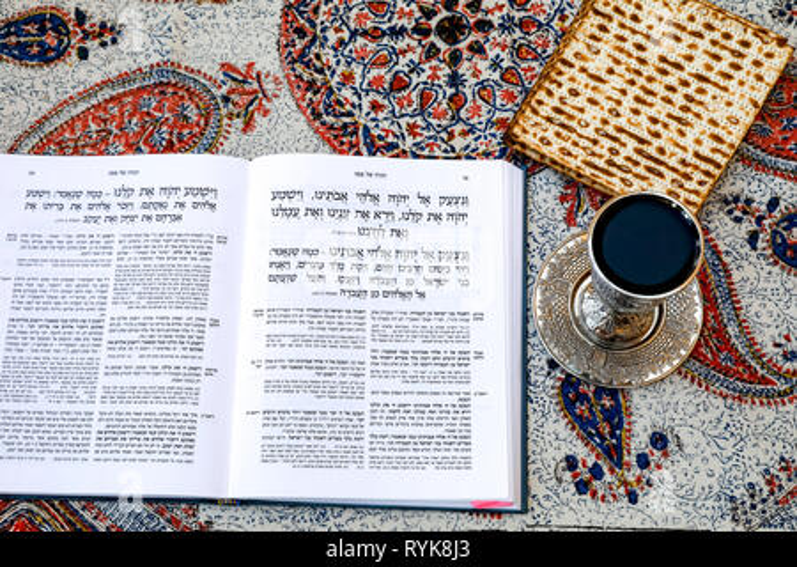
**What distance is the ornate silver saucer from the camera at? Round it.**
Around 84 cm.

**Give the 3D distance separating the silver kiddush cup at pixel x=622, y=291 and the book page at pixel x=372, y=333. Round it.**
Around 21 cm.

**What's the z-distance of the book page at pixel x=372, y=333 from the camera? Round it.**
Around 85 cm.

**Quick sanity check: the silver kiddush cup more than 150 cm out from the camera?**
No.

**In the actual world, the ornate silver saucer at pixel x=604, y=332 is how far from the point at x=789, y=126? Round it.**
Around 24 cm.

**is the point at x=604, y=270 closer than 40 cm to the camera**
No.

